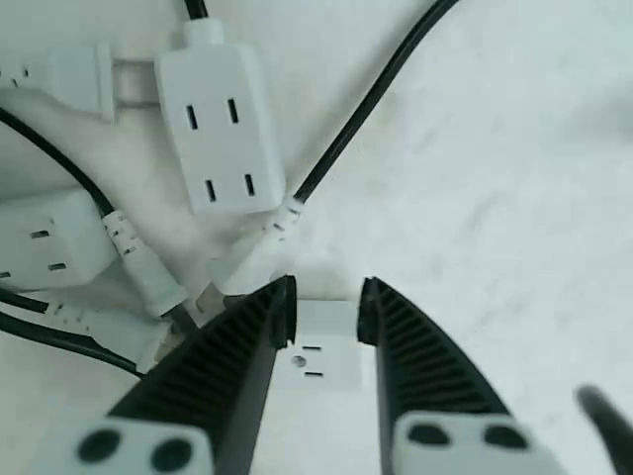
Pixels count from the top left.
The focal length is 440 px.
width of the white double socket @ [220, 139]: 2.8 cm
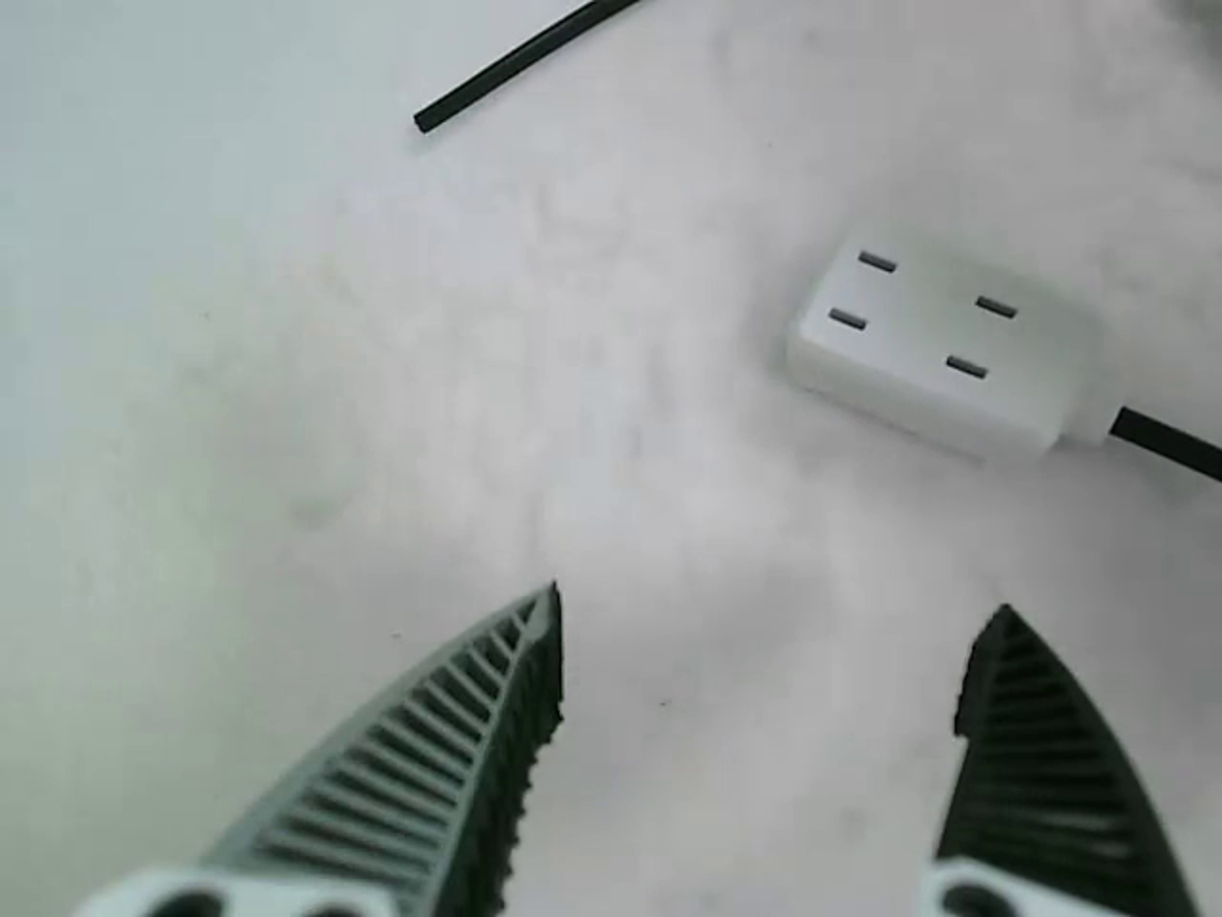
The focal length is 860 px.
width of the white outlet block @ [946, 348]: 3.6 cm
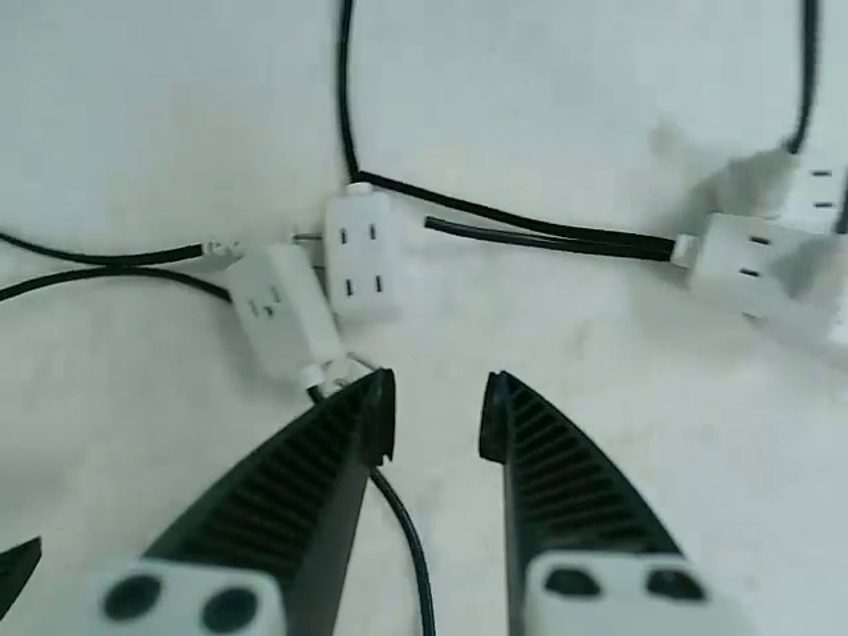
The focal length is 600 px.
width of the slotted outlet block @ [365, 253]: 2.9 cm
